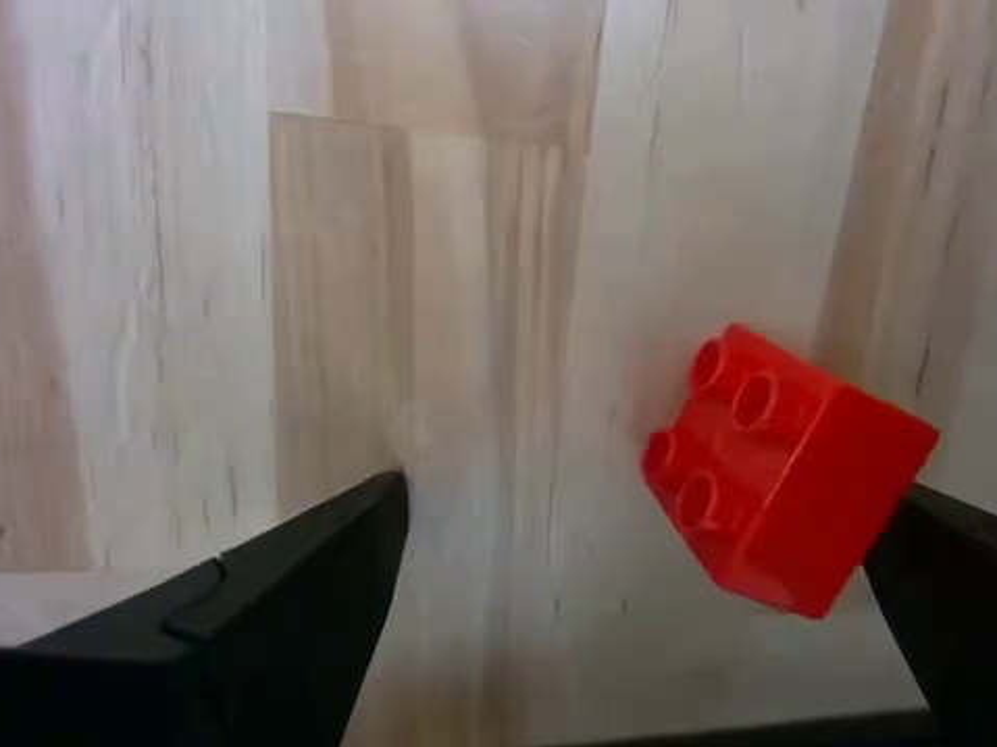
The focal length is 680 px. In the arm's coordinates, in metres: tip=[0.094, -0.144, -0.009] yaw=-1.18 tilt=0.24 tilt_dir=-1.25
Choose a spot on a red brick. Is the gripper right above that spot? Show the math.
Red brick: pixel (785, 496)
Going straight down, the gripper lands at: (634, 499)
Error right in the image ≈ 0.010 m
Error up in the image ≈ 0.016 m
Image right, in the arm's axes = (cos(yaw), sin(yaw)) = (cos(-1.18), sin(-1.18)) = (0.381, -0.925)
Image up, in the arm's axes = (-sin(yaw), cos(yaw)) = (0.925, 0.381)
Move = error right * image right + error up * image up = 0.010 * (0.381, -0.925) + 0.016 * (0.925, 0.381) = (0.019, -0.003) m
Target = tip + move = (0.094, -0.144) + (0.019, -0.003) = (0.113, -0.147) m
Length of the move = sqrt(0.019^2 + (-0.003)^2) = 0.019 m
Lined up (within 0.02 m)? 0.019 < 0.02, so yes
